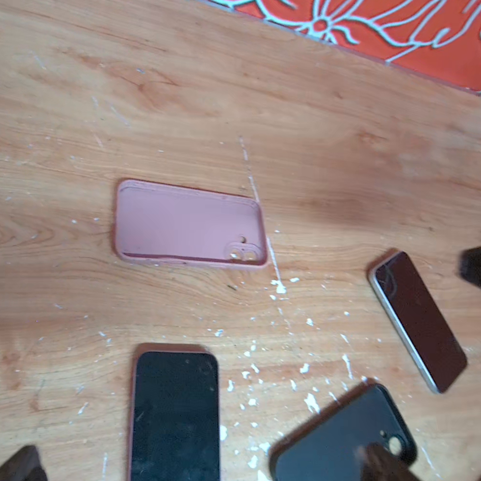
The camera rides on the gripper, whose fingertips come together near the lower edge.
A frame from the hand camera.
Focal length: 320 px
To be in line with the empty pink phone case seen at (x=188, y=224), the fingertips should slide 0.005m to the left.
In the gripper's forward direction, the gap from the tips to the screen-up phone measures 0.101m.
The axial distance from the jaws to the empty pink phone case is 0.245m.
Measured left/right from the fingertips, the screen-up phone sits 0.015m to the left.
